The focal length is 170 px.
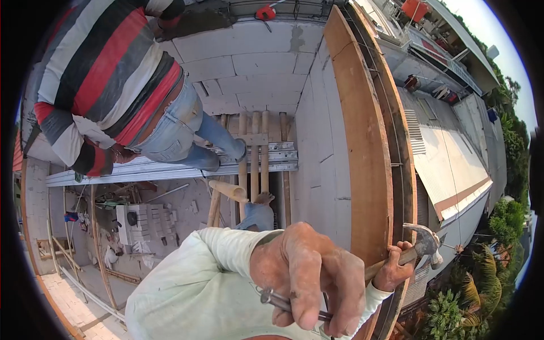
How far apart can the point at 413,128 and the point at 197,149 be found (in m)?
5.463

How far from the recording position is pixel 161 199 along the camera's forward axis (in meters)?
2.855

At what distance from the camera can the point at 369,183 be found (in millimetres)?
403

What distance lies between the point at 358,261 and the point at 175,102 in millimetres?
654

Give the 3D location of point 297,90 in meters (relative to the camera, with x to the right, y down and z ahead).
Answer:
(0.147, -0.593, 1.198)

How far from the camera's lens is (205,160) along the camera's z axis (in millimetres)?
1149

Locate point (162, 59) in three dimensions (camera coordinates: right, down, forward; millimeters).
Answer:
(-367, -353, 378)

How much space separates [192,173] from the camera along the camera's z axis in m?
1.429

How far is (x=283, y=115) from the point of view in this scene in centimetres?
157.9

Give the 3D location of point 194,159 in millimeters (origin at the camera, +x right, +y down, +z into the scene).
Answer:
(-539, -70, 1041)

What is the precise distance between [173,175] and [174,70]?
4.131 ft

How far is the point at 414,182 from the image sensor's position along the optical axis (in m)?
0.341

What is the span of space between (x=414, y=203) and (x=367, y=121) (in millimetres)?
251

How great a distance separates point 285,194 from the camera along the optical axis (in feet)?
4.904

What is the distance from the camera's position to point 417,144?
4042 millimetres

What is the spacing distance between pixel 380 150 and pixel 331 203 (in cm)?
41.6

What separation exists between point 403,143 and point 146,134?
78.4 cm

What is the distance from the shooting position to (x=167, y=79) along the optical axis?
1.415 ft
